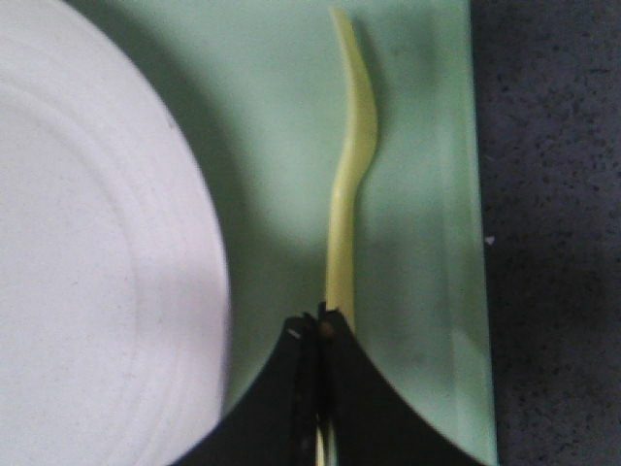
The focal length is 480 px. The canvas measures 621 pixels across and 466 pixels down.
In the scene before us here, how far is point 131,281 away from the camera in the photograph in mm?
165

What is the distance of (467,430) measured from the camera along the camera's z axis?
0.521 feet

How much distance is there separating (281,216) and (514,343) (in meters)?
0.089

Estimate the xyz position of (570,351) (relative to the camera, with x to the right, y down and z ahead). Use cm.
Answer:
(8.7, 4.3, 16.1)

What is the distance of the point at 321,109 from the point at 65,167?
0.090m

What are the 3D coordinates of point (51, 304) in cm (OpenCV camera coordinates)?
(-8.9, 2.9, 16.7)

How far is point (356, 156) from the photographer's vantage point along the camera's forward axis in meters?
0.160

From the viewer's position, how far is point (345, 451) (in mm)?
64

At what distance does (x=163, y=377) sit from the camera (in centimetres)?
16.2

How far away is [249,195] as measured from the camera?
164 mm

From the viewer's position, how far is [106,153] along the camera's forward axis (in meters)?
0.161

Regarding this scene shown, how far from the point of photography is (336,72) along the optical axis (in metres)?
0.162

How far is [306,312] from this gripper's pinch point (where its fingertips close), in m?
0.047

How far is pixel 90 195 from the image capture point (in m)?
0.165

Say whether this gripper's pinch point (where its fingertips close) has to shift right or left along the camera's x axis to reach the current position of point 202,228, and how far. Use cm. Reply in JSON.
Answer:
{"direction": "left", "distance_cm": 3.4}

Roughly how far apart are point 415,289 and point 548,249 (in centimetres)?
4.6

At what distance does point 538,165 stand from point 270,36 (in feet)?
0.329

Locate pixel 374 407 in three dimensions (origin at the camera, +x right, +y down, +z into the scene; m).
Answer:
(0.010, 0.029, 0.075)

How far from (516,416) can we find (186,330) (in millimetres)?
114

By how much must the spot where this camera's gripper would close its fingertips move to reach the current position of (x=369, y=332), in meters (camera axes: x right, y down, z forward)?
(0.018, 0.006, 0.046)

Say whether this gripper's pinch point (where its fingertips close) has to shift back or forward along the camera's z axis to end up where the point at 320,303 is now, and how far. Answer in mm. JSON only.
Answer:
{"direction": "forward", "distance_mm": 46}

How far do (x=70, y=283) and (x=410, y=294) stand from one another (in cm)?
11.7
